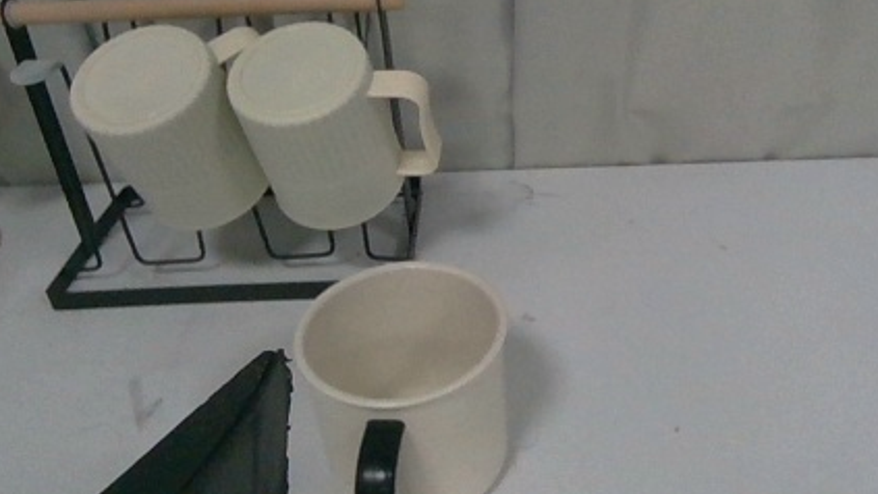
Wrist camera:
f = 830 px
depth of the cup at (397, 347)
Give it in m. The cup at (397, 347) is at a depth of 0.431 metres.
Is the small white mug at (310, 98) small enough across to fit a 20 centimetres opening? Yes.
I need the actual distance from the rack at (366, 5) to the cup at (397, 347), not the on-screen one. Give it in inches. The vector from the rack at (366, 5) to the cup at (397, 347) has a length of 7.8 inches.
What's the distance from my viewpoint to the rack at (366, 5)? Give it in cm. The depth of the rack at (366, 5) is 48.6 centimetres.
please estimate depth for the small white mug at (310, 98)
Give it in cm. Seen from the camera, the small white mug at (310, 98) lies at a depth of 42.3 centimetres.
